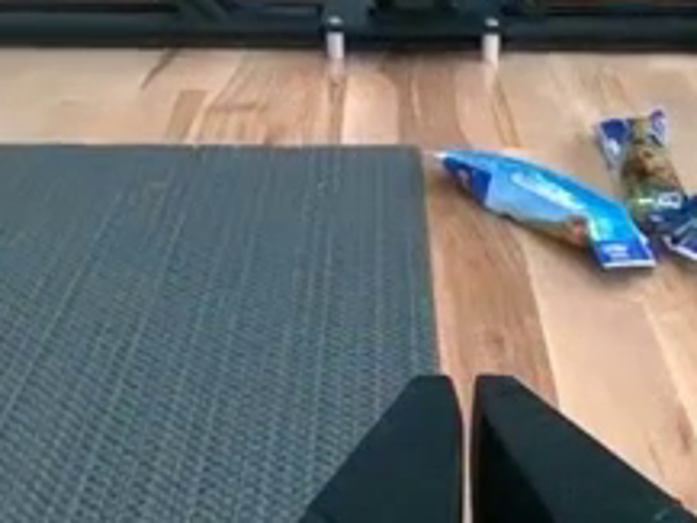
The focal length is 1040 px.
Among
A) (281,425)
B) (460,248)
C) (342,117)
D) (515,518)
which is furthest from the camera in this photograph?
(342,117)

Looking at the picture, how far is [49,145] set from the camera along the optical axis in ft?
1.876

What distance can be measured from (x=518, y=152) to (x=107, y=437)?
30.1 centimetres

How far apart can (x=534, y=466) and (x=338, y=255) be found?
15.02 inches

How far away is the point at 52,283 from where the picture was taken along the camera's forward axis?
0.439m

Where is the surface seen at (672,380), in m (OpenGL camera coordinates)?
(0.117, -0.043, -0.380)

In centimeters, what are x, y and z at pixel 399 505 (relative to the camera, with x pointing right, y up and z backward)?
(0.4, -1.7, -7.5)

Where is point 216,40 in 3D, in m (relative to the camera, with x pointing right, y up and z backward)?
(-0.094, 0.158, -0.743)

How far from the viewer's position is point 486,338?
40.5 centimetres

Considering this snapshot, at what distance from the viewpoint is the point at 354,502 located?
0.248 feet

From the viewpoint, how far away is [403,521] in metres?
0.072

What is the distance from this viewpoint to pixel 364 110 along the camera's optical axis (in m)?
0.621

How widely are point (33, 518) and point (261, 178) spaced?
0.839ft

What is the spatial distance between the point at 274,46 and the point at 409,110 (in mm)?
157

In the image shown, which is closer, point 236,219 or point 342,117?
point 236,219

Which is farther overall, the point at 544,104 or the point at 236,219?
the point at 544,104

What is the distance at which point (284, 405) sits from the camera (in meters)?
0.367

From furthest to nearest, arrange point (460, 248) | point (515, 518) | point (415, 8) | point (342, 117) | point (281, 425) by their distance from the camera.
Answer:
1. point (415, 8)
2. point (342, 117)
3. point (460, 248)
4. point (281, 425)
5. point (515, 518)

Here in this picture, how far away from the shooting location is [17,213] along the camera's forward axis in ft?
1.635

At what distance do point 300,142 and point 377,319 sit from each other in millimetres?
186

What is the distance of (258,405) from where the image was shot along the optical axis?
0.367 m
